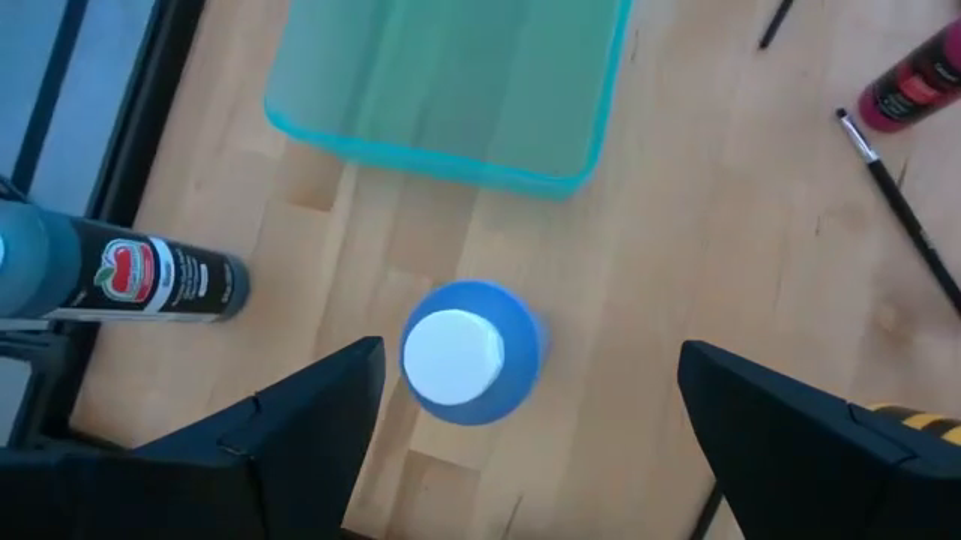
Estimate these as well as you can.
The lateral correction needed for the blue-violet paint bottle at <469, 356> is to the left.
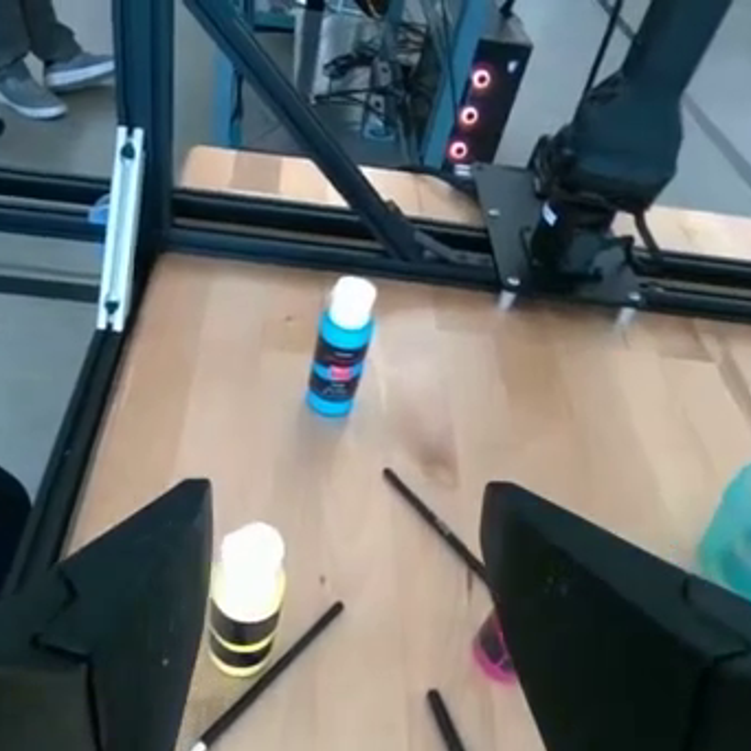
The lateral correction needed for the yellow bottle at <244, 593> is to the left.
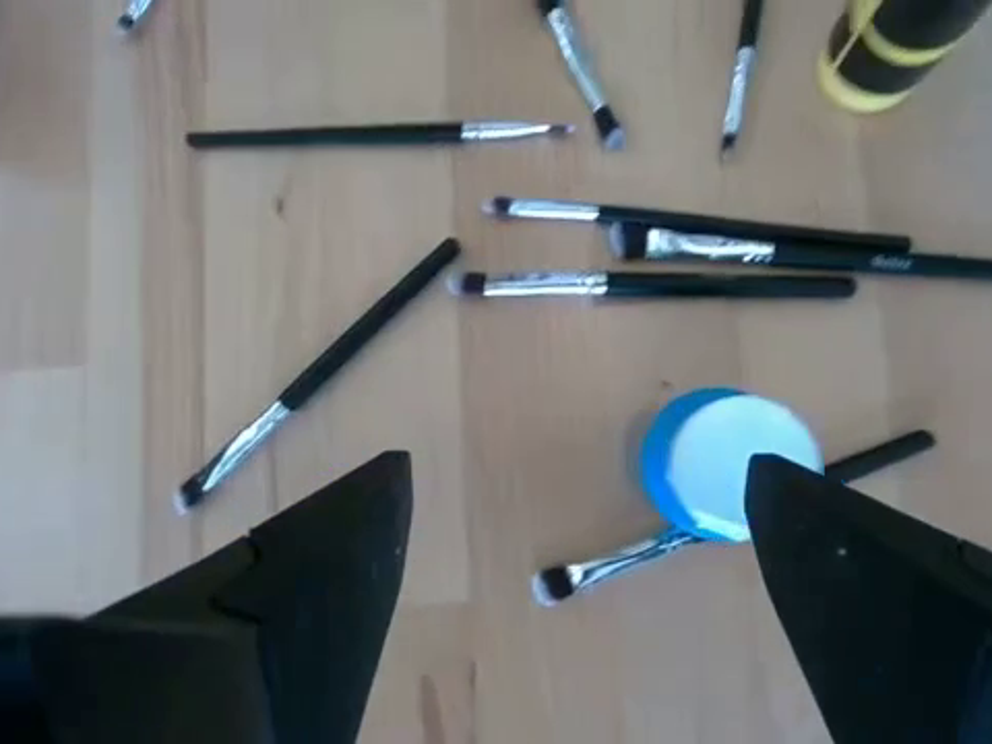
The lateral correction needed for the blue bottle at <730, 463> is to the right.
